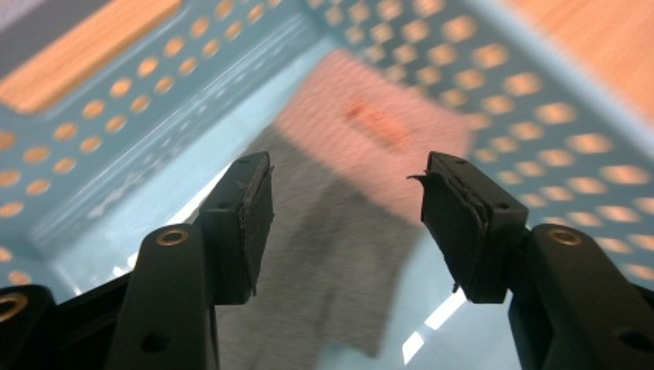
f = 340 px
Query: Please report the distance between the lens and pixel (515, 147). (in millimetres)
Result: 143
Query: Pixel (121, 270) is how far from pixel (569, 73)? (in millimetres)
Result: 208
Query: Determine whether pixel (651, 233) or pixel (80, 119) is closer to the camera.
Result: pixel (651, 233)
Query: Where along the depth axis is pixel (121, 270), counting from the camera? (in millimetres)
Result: 168
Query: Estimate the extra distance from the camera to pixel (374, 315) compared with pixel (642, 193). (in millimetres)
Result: 44
